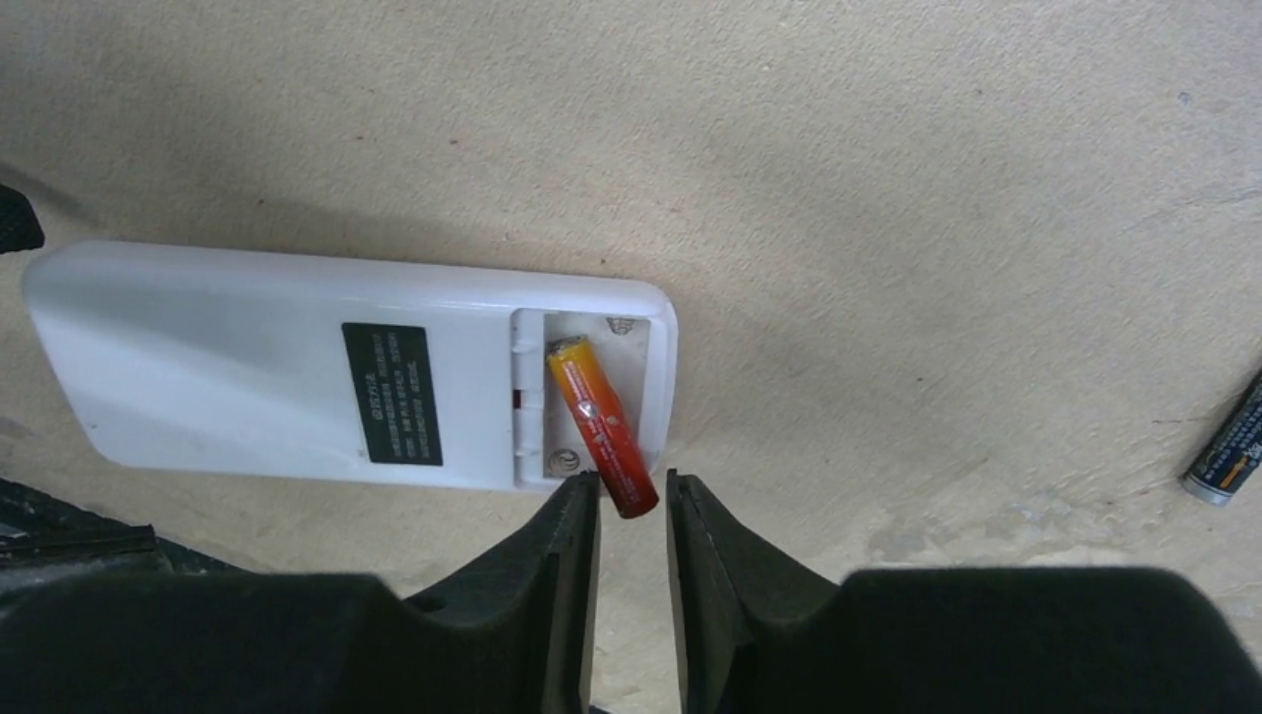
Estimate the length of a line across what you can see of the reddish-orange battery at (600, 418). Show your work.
Physical size: about 4.2 cm
Edge pixels: (563, 339), (645, 513)
Size in pixels = sqrt((645 - 563)^2 + (513 - 339)^2) = 192 px
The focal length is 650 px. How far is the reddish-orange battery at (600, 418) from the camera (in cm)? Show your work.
Distance = focal length * physical size / size in pixels = 650 * 4.2 / 192 = 14.2 cm
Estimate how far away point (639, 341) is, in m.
0.138
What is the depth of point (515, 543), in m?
0.097
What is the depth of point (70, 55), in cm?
12.8
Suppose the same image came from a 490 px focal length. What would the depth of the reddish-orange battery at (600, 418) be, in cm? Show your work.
Distance = focal length * physical size / size in pixels = 490 * 4.2 / 192 = 10.7 cm
